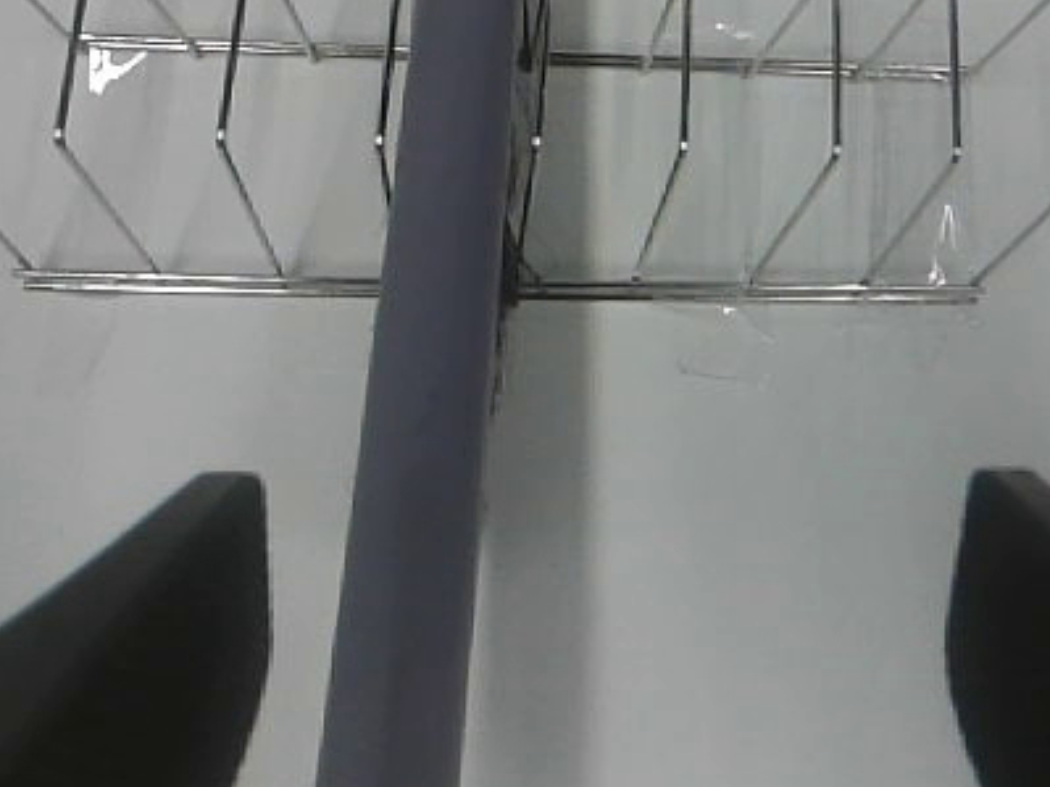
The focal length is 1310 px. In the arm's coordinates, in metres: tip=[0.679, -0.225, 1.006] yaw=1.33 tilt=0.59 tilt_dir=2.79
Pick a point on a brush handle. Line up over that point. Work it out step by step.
Brush handle: at (440, 377)
Spot straight below the gripper: (517, 534)
Error right in the image ~ -0.021 m
Error up in the image ~ 0.034 m
Image right, in the arm's axes = (cos(yaw), sin(yaw)) = (cos(1.33), sin(1.33)) = (0.238, 0.971)
Image up, in the arm's axes = (-sin(yaw), cos(yaw)) = (-0.971, 0.238)
Move = error right * image right + error up * image up = -0.021 * (0.238, 0.971) + 0.034 * (-0.971, 0.238) = (-0.038, -0.012) m
Target = tip + move = (0.679, -0.225) + (-0.038, -0.012) = (0.641, -0.237) m
Length of the move = sqrt((-0.038)**2 + (-0.012)**2) = 0.040 m
Lined up already (within 0.02 m)? 0.040 >= 0.02, so no
